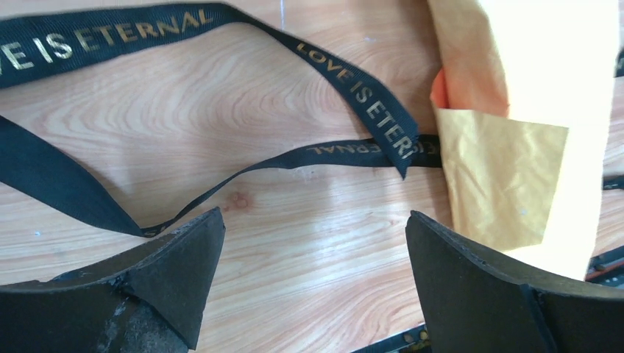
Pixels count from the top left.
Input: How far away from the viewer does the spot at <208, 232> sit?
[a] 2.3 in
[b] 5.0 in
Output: b
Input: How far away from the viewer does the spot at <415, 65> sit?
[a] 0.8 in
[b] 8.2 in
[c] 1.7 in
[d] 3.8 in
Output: b
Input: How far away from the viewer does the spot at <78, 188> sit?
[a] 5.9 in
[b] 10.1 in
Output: a
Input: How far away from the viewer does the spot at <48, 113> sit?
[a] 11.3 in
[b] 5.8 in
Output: b
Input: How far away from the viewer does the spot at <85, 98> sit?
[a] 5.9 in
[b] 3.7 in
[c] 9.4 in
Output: a
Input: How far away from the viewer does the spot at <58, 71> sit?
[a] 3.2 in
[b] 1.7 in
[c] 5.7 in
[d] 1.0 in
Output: c
